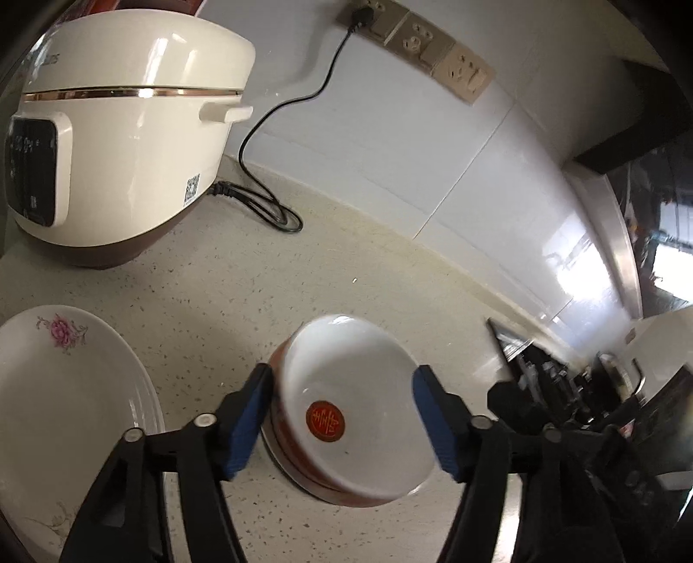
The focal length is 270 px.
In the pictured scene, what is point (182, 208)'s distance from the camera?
215 millimetres

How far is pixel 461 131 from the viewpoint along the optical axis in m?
0.35

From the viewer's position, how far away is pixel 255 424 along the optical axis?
0.280 feet

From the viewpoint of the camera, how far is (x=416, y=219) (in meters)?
0.46

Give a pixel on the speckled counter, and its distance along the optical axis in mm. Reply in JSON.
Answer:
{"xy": [329, 277], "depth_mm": 338}

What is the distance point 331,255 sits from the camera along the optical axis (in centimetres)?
37.6

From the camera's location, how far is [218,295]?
230mm

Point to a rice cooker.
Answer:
(126,130)

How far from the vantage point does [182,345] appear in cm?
17.8

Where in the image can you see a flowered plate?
(65, 412)

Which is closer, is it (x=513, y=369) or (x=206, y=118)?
(x=206, y=118)

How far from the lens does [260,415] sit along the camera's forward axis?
93 mm

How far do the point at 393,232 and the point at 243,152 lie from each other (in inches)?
11.59

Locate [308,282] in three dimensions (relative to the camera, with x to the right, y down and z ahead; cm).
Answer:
(-4.0, -1.4, 31.0)

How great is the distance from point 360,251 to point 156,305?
315 mm

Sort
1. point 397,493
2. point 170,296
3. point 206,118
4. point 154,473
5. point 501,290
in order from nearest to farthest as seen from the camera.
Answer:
point 154,473
point 397,493
point 206,118
point 170,296
point 501,290

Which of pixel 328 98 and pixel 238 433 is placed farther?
pixel 328 98

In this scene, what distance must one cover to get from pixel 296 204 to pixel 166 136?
11.44 inches

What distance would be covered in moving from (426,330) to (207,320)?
29.2 centimetres

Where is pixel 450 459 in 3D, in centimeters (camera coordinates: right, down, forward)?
(3.4, 5.1, 6.8)
